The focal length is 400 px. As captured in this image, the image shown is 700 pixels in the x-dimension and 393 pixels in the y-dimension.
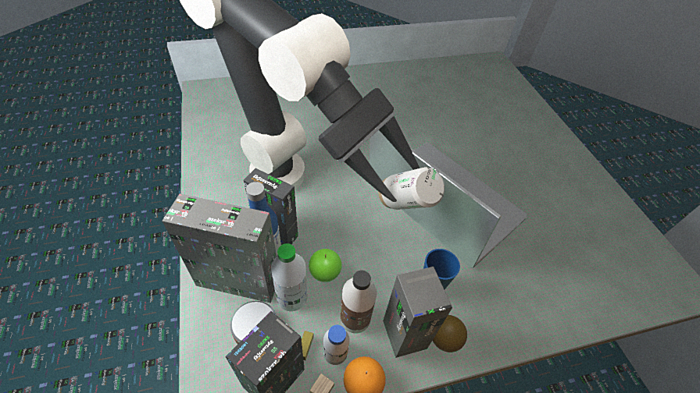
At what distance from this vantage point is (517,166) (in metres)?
1.08

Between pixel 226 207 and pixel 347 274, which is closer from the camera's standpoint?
pixel 226 207

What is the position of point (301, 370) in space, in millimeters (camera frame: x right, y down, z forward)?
(-85, 310, 711)

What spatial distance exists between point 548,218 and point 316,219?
56.4cm

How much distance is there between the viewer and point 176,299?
5.642 feet

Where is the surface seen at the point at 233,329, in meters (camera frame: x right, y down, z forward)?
(-0.212, 0.242, 0.726)

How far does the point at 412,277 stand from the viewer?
64.1 cm

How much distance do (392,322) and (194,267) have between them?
0.38m

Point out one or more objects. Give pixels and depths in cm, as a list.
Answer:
- box (416, 311): 60.4 cm
- laptop (458, 207): 77.7 cm
- jar (414, 189): 65.3 cm

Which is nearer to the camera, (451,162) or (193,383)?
(193,383)

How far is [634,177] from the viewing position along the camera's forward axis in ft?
7.72

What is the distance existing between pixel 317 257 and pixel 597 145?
2.40 meters

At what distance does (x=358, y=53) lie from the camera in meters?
1.32

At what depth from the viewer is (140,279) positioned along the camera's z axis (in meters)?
1.77

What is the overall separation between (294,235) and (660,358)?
1538 mm

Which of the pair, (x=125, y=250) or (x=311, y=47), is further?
(x=125, y=250)

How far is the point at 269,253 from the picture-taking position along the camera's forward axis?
715 millimetres

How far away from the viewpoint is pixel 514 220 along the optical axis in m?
0.95
